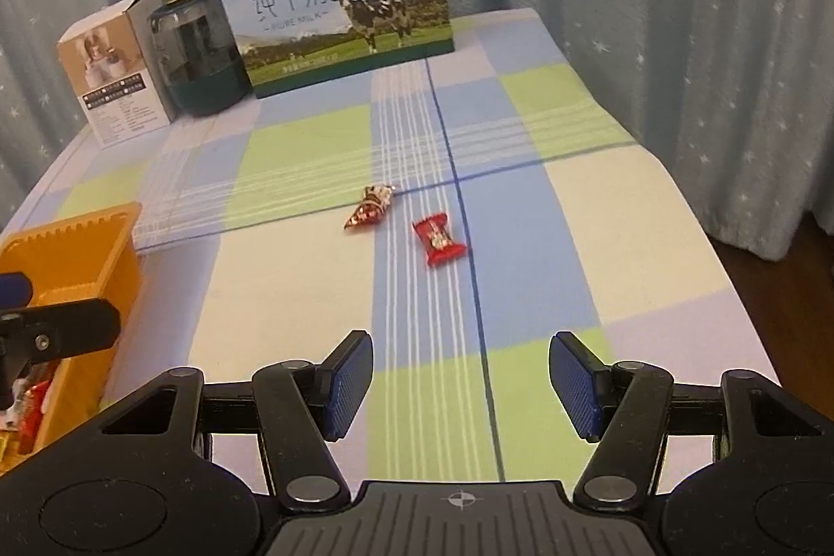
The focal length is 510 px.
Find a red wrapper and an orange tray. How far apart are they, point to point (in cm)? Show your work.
Red wrapper: pixel (441, 249), depth ≈ 36.4 cm
Orange tray: pixel (79, 258), depth ≈ 39.4 cm
Difference in the image plane ≈ 35.8 cm
Depth difference = 39.4 - 36.4 = 3.0 cm
Distance = √(difference in the image plane² + depth difference²) = √(35.8² + 3.0²) = 35.9 cm
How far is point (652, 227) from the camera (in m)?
0.36
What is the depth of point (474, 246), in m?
0.38
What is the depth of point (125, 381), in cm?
32.0
